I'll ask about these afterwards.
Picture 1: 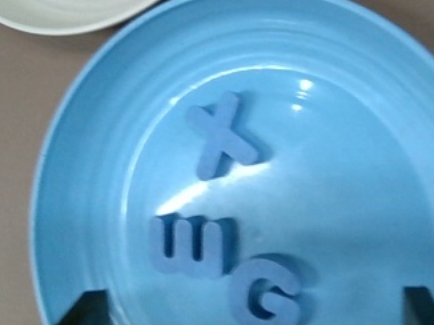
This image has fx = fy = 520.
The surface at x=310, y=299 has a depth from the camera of 203 millimeters.
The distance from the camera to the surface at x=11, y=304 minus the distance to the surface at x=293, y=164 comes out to 84 millimeters.
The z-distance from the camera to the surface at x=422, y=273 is 179 millimeters.
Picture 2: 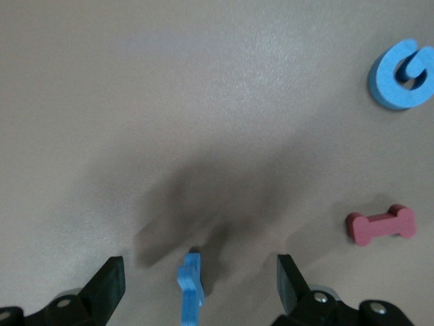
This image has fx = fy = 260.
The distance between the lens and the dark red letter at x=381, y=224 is 139 millimeters.
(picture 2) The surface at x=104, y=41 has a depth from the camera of 140 millimeters.
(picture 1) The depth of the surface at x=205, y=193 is 223 millimeters.
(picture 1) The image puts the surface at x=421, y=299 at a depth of 137 millimeters.
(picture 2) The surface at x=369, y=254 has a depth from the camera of 148 millimeters.
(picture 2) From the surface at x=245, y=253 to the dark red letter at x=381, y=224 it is 75 millimeters.
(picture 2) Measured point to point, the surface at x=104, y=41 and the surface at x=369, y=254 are 189 millimeters apart.
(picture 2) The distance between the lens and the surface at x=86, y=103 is 145 millimeters.
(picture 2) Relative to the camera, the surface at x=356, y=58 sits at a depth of 135 millimeters.
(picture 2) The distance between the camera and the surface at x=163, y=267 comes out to 155 millimeters.
